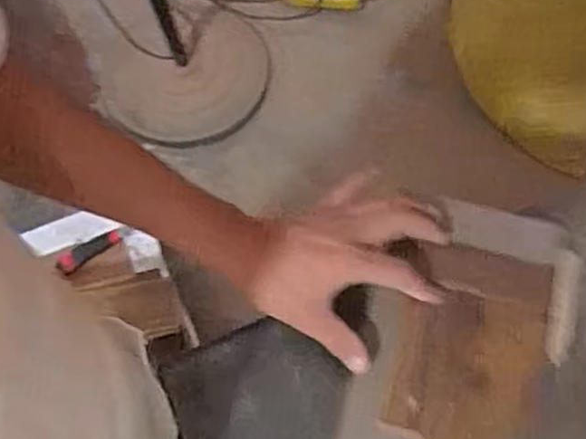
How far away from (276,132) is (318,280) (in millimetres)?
1252

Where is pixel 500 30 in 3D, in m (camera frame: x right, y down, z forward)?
(0.437, -0.396, 1.419)

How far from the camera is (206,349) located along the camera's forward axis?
54.7 cm

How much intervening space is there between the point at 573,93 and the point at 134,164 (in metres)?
1.256

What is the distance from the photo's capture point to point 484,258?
1.767 ft

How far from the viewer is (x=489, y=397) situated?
49.3 cm

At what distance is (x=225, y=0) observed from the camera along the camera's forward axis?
1812 millimetres

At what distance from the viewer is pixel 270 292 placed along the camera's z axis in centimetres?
49.4

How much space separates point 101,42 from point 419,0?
0.736m

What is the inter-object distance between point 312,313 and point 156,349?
0.134m

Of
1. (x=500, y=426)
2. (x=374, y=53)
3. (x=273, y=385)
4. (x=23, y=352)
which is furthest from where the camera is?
(x=374, y=53)

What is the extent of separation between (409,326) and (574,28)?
3.383ft

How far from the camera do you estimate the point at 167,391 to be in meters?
0.543

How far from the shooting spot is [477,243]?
54.8 centimetres

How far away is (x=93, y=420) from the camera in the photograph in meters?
0.373

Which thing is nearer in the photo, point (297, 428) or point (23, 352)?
point (23, 352)

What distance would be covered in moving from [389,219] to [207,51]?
1.285 metres

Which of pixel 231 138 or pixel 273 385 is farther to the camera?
pixel 231 138

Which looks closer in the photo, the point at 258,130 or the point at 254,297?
the point at 254,297

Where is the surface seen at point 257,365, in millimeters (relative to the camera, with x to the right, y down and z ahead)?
(-25, 113, 542)

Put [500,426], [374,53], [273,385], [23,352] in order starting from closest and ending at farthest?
[23,352]
[500,426]
[273,385]
[374,53]

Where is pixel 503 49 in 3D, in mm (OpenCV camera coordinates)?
(450, -363, 1444)

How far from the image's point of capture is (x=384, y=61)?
168.6cm
